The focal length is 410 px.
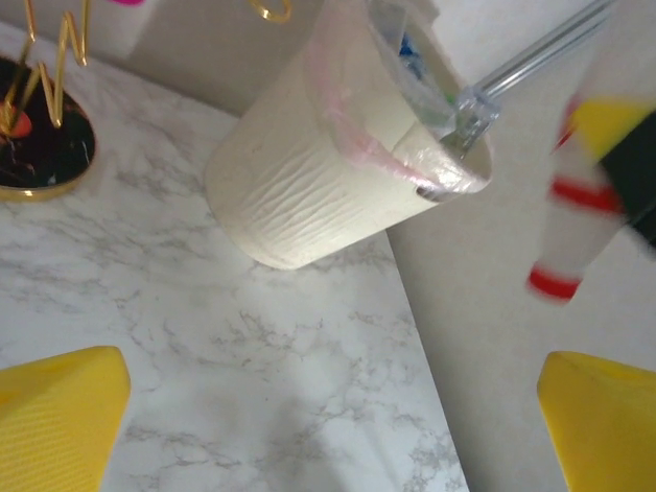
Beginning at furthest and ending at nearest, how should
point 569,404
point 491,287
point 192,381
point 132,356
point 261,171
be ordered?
point 491,287 → point 261,171 → point 192,381 → point 132,356 → point 569,404

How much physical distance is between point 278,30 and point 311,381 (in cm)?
48.4

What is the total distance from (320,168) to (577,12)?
1.923 feet

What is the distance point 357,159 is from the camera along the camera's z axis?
1.317ft

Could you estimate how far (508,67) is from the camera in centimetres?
75.5

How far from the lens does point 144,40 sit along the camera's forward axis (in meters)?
0.528

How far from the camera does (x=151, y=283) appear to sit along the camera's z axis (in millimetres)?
439

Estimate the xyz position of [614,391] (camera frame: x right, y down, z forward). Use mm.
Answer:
(52, 26, 73)

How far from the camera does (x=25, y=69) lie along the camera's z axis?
40.5 centimetres

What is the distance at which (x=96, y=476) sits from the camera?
0.280 feet

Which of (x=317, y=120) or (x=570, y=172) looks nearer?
(x=570, y=172)

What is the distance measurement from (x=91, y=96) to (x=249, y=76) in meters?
0.235

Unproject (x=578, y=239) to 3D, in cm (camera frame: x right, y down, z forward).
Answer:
(14.9, -0.4, 24.1)

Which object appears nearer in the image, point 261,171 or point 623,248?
point 261,171

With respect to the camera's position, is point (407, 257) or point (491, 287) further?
point (407, 257)

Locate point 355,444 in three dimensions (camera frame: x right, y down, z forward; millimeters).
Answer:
(38, 270, 555)

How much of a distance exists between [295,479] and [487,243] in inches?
21.35

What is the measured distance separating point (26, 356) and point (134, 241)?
0.150 m

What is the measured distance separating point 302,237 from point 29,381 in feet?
1.435

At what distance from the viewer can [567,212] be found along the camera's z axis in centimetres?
24.0

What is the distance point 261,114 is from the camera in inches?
18.47

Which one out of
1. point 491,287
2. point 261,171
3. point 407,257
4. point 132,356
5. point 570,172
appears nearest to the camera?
point 570,172

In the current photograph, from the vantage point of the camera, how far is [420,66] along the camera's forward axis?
438 mm
